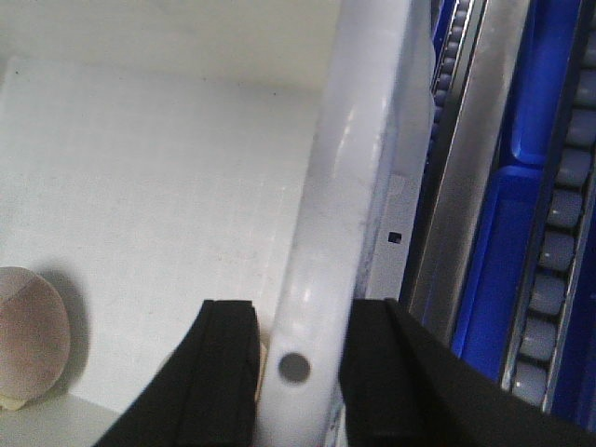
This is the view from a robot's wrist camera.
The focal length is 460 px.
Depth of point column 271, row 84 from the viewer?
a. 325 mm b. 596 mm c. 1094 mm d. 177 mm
a. 325 mm
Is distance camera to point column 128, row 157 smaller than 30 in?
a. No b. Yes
b. Yes
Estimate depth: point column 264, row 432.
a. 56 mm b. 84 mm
b. 84 mm
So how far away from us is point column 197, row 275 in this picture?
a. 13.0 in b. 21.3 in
a. 13.0 in
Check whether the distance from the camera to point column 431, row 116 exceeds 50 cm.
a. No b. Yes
a. No
